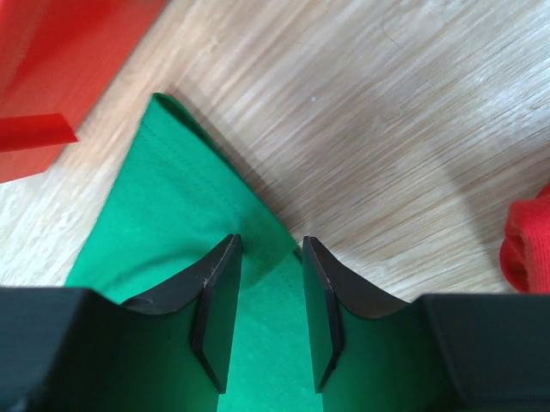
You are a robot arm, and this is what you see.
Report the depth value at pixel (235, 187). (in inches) About 6.5 inches from the camera.
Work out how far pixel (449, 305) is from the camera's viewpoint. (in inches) Roughly 1.4 inches from the viewpoint.
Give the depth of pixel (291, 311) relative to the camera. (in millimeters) Estimated at 175 millimeters.
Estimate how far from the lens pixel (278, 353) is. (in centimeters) It's about 18.7 centimeters away.
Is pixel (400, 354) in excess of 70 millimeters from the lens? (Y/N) N.
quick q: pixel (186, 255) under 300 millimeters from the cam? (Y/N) Y.
